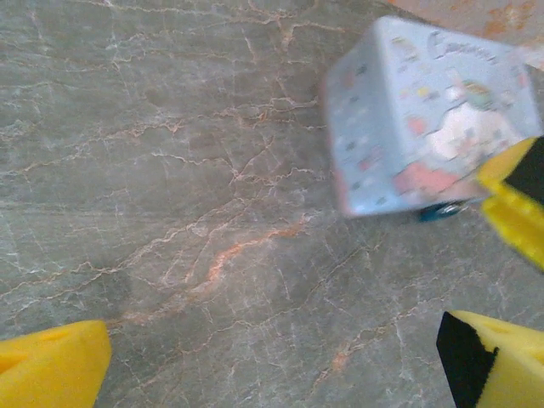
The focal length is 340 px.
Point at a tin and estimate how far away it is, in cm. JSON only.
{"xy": [399, 110], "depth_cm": 21.2}
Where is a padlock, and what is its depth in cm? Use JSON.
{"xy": [440, 211], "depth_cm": 29.9}
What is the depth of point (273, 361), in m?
0.219
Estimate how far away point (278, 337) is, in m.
0.224
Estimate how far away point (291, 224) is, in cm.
24.6
